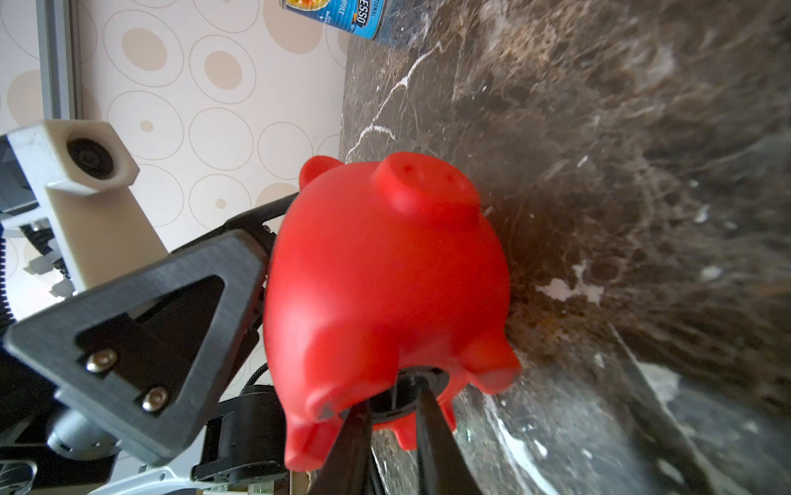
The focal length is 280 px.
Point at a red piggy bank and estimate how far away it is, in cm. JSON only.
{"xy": [385, 313], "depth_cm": 7.6}
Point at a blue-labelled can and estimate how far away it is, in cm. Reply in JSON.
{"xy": [355, 16], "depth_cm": 32.1}
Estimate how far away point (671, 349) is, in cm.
7.4
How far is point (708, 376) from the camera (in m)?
0.067
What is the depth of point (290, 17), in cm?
52.3
